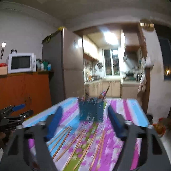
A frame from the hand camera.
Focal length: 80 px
- which nearer the caddy at (91, 110) or the spot at pixel (63, 44): the caddy at (91, 110)
- the spot at pixel (70, 60) camera distance: 119.9 centimeters
- Euclidean distance the spot at pixel (63, 44) to the caddy at (91, 110): 102.9 centimeters
- the spot at pixel (97, 129) distance from the spot at pixel (107, 66): 364.1 centimeters
- sensor-to-spot at pixel (107, 41) distance: 275.6 centimeters
- depth at the spot at pixel (26, 38): 96.0 centimeters
- the spot at pixel (121, 74) ↔ the spot at pixel (70, 60) distance: 288.7 centimeters
